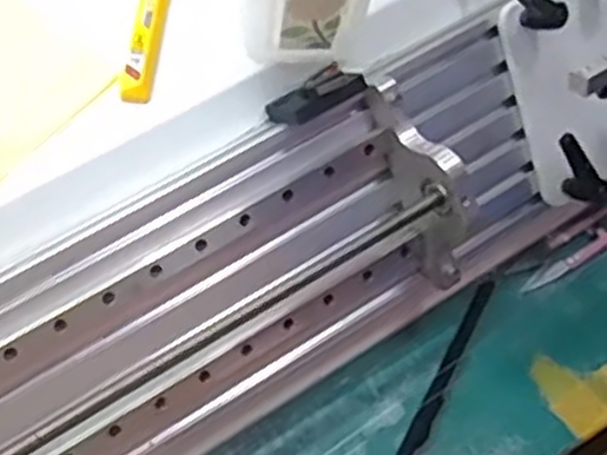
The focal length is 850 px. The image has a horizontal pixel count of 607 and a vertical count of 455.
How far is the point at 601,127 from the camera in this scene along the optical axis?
0.51m

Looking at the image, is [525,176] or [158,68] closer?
[158,68]

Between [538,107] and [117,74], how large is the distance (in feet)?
0.77

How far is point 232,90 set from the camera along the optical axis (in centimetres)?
42.3

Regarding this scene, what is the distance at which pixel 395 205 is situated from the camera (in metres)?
0.46

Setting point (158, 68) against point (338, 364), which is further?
point (338, 364)

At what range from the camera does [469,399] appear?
494mm

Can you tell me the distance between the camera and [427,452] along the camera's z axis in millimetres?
473

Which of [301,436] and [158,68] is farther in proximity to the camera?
[301,436]

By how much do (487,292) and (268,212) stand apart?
0.17 meters

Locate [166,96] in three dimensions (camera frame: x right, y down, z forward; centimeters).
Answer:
(-6.8, -6.5, 41.0)

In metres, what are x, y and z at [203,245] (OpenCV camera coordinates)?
(-0.048, 0.009, 0.395)

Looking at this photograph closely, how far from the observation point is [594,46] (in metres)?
0.49

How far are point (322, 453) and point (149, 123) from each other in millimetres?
200

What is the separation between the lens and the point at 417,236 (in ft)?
1.51

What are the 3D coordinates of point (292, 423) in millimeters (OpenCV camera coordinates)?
(-7, 106, 469)

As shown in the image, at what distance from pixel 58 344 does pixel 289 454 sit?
0.15 metres

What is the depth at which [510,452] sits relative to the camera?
1.571 ft

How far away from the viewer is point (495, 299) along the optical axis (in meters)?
0.52

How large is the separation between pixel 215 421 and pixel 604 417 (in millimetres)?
208

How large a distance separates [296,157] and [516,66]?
137 millimetres
